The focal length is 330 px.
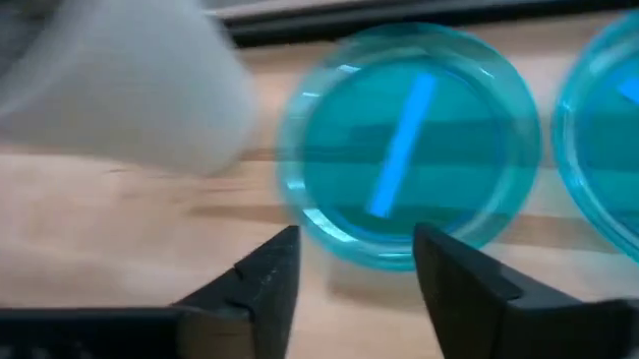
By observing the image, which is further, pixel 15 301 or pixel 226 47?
pixel 15 301

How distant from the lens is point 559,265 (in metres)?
0.165

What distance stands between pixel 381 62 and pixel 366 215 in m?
0.105

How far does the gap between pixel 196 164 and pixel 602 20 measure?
0.868 feet

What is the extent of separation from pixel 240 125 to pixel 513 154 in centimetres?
17.1

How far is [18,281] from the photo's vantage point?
28.1 centimetres

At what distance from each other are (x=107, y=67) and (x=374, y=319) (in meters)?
0.177

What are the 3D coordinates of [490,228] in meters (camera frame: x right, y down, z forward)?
(0.093, 0.026, 0.176)

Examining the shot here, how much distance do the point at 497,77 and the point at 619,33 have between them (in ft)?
0.206

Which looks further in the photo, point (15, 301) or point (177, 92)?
point (15, 301)

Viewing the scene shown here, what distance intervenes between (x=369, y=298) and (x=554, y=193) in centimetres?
11.6

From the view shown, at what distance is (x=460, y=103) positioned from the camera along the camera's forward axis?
0.657ft

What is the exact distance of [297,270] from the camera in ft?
0.309

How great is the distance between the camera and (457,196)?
0.615 ft

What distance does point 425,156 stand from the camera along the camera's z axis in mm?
199

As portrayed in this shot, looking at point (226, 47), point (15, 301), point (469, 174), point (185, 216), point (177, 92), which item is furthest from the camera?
point (15, 301)

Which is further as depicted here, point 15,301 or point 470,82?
point 15,301

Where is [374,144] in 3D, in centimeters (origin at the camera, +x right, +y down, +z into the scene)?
(3.6, -2.2, 21.2)

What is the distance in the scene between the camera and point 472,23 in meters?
0.212

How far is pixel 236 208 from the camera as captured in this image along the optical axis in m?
0.234

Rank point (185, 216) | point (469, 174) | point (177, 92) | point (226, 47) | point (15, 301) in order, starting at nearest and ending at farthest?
point (177, 92)
point (469, 174)
point (226, 47)
point (185, 216)
point (15, 301)

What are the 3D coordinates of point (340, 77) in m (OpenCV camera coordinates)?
(0.015, -0.072, 0.232)

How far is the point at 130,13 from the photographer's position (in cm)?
12.6
